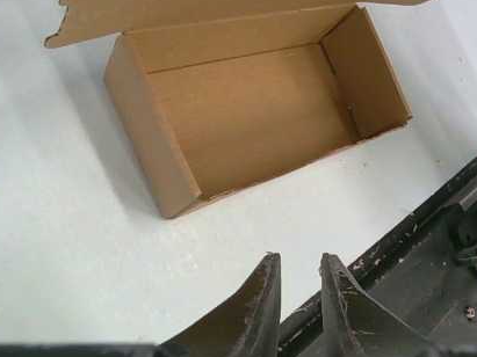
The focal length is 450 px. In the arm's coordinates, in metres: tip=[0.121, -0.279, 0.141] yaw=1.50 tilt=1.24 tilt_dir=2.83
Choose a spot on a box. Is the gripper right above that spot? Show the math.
Box: at (250, 71)
Spot straight below the gripper: (168, 287)
Error right in the picture ≈ 0.046 m
Error up in the picture ≈ 0.153 m
Picture right, in the arm's axes = (cos(yaw), sin(yaw)) = (cos(1.50), sin(1.50)) = (0.071, 0.997)
Picture up, in the arm's axes = (-sin(yaw), cos(yaw)) = (-0.997, 0.071)
Move = error right · picture right + error up · picture up = 0.046 · (0.071, 0.997) + 0.153 · (-0.997, 0.071) = (-0.149, 0.057) m
Goal = tip + move = (0.121, -0.279) + (-0.149, 0.057) = (-0.028, -0.222) m
Length of the move = √((-0.149)² + 0.057²) = 0.160 m
Lined up (within 0.02 m)? 0.160 ≥ 0.02, so no
